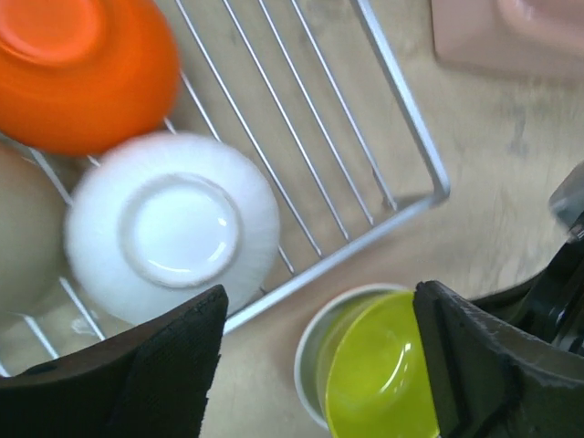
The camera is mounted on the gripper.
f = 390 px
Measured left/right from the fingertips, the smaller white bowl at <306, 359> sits 2.4 cm to the left.
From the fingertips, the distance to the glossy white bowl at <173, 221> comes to 8.7 cm.
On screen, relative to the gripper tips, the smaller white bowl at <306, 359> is lower.
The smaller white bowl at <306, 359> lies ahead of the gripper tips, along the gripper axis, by 4.1 cm.
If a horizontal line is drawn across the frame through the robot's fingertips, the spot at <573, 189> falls above it.
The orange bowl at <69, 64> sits 15.8 cm from the gripper's fingertips.
